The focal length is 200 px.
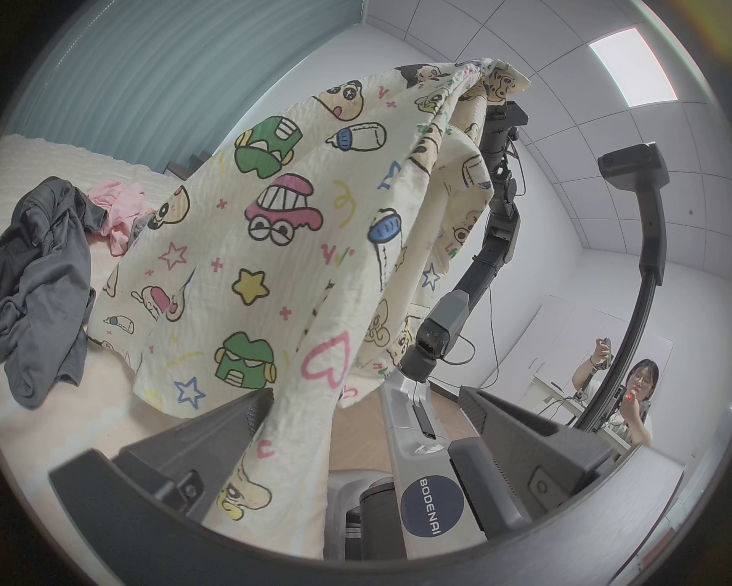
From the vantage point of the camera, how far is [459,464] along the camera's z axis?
0.188 m

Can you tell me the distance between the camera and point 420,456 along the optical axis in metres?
0.233

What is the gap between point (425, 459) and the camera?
222 mm

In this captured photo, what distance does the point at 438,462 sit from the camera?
0.668 ft

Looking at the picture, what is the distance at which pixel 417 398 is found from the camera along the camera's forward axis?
412 millimetres

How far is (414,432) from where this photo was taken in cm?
29.8

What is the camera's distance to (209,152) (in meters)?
1.261

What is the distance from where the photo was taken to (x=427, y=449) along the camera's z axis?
25.4 centimetres
